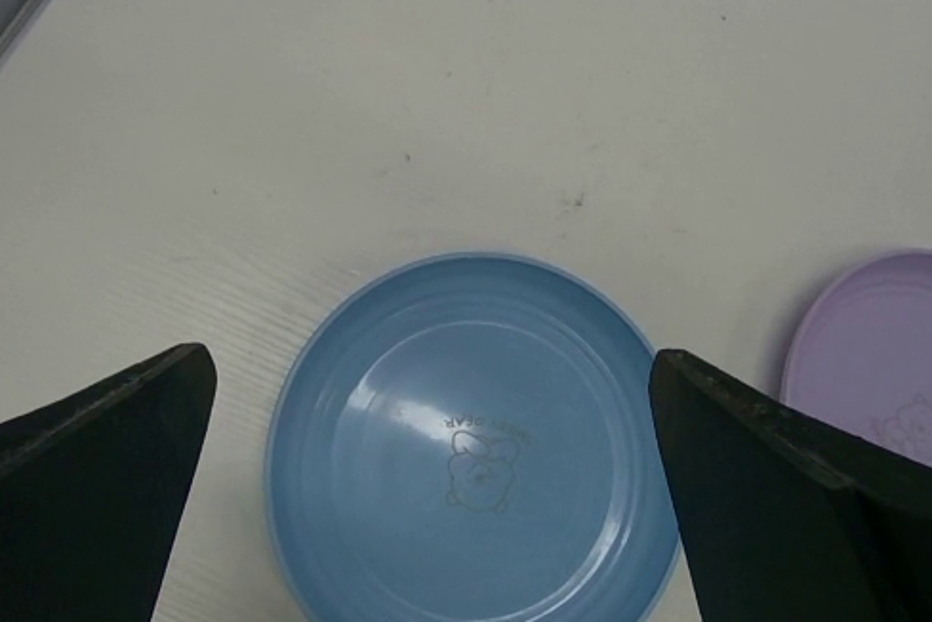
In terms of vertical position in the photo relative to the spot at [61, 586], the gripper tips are further up.
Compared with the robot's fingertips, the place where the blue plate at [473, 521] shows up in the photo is lower.
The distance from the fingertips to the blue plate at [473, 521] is 22.1 cm.
